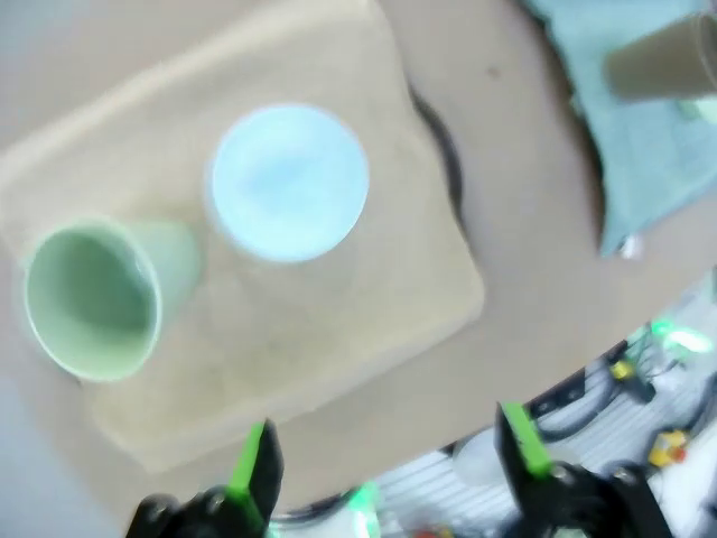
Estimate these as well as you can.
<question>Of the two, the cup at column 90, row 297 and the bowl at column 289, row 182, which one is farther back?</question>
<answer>The bowl.</answer>
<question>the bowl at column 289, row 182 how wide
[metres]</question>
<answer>0.116m.</answer>
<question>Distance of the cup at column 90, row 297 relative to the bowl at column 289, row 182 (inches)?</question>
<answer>6.4in.</answer>
